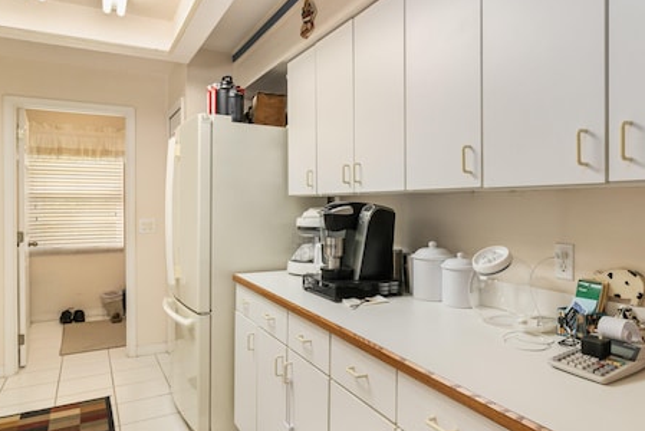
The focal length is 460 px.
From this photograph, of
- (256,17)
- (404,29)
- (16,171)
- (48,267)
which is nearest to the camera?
(404,29)

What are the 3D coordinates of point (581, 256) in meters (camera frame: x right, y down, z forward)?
(0.82, 0.13, 1.36)

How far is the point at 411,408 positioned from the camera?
110 cm

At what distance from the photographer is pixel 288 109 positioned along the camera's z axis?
8.62 feet

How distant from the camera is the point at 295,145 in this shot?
2.52 metres

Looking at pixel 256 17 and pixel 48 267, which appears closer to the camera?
pixel 256 17

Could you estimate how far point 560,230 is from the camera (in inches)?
56.3

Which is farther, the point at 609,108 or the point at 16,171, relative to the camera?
the point at 16,171

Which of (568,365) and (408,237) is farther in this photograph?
(408,237)

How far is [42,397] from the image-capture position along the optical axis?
10.8 ft

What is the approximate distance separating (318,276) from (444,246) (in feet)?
1.97

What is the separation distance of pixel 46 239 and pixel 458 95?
5.33m

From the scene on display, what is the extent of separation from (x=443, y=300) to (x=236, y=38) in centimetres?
252

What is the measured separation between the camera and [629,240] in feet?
4.02

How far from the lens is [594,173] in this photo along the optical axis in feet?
3.24

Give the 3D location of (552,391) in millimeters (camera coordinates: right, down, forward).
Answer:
(478, 365, 906)

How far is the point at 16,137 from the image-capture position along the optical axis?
12.4 feet

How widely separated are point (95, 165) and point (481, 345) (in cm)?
533

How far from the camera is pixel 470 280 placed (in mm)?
1653

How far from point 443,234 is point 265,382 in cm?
103

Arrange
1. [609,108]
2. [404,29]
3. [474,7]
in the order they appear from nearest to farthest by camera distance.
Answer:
1. [609,108]
2. [474,7]
3. [404,29]

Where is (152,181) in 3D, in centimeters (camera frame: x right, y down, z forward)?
(-145, -30, 414)

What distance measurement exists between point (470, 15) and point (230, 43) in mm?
2493
